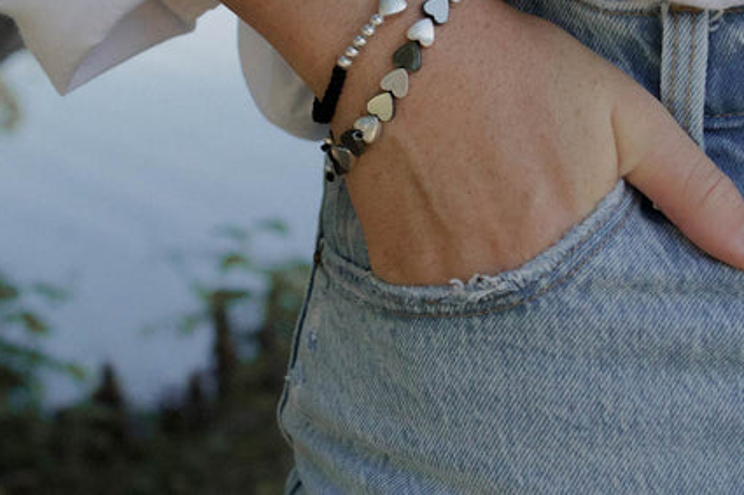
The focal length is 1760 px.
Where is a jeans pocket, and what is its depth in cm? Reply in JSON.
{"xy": [485, 285], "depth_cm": 56.7}
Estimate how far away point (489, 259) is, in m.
0.57
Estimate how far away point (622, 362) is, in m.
0.57
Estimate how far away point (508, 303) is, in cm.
56.6
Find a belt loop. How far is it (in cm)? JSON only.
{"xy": [685, 65], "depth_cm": 59.5}
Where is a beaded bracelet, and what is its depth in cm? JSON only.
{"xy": [401, 70], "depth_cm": 57.8}
